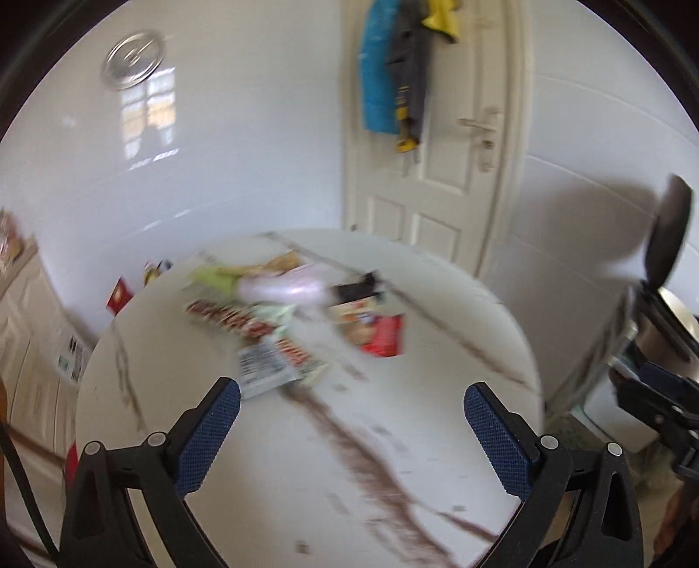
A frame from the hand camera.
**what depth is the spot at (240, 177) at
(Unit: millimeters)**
Roughly 1115 millimeters from the viewpoint.

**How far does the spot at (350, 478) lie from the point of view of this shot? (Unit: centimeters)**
The camera is 16.4 centimeters from the spot at (350, 478).

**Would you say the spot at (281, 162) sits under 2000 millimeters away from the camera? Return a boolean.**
True

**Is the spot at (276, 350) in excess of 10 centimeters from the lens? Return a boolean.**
True

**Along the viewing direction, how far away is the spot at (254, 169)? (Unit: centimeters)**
113.9 centimeters.

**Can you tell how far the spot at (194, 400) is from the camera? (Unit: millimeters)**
Roughly 207 millimeters from the viewpoint.

